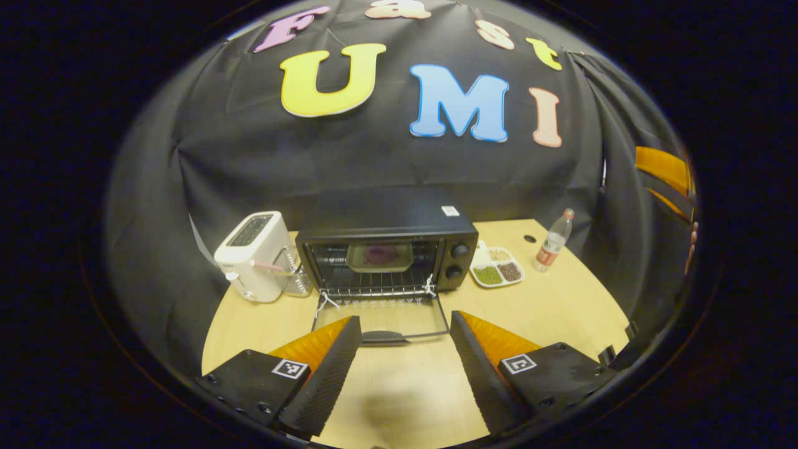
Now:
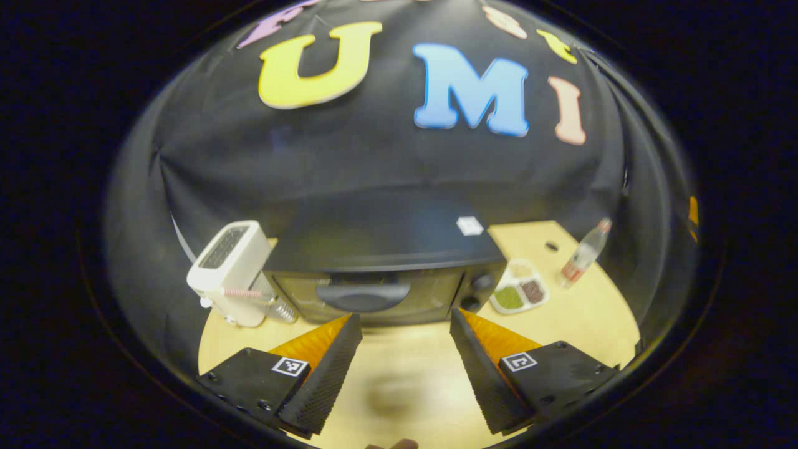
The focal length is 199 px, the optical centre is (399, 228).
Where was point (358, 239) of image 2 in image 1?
[370, 219]
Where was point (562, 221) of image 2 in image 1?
[541, 219]
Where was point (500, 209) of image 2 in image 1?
[484, 207]
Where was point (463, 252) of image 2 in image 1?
[445, 226]
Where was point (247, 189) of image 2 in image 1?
[263, 185]
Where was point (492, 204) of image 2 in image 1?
[476, 203]
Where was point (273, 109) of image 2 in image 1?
[294, 116]
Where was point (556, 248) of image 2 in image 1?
[534, 240]
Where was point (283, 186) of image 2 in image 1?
[298, 182]
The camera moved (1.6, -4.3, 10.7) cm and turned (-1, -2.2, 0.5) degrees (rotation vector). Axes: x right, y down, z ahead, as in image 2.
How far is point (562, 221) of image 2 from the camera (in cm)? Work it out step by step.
Same point in image 1: (541, 219)
Lens distortion: too large to triangulate
Depth by eye ≈ 66.8 cm
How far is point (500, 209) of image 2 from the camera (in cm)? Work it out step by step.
Same point in image 1: (484, 207)
Lens distortion: too large to triangulate
Depth by eye ≈ 60.4 cm
